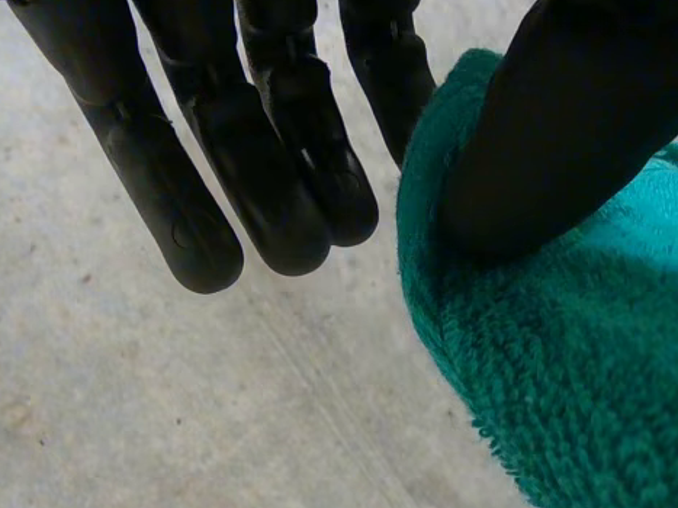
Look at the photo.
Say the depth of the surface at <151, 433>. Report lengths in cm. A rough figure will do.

55

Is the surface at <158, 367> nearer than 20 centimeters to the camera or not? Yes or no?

no

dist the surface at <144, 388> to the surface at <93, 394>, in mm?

47

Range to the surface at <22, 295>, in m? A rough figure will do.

0.56

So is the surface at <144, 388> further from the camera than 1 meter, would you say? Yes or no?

no

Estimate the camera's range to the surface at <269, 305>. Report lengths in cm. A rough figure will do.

61

